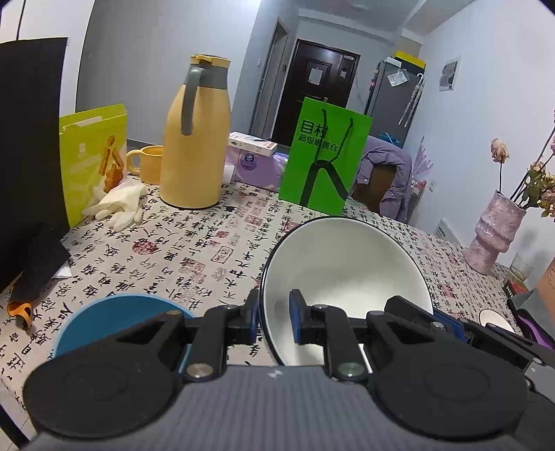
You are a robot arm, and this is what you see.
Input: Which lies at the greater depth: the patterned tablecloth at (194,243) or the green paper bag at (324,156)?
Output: green paper bag
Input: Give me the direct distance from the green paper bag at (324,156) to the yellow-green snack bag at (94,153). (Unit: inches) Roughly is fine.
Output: 21
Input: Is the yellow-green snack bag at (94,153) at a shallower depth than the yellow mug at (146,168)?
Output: yes
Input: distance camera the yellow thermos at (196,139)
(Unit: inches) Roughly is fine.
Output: 18
